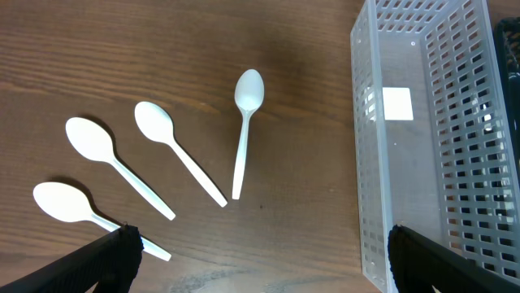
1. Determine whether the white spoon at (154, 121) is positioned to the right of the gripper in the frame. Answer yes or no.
No.
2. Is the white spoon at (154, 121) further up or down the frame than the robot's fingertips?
Up.
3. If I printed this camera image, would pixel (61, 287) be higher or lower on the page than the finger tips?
Lower.
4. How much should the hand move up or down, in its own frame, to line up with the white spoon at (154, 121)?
4.3 cm down.
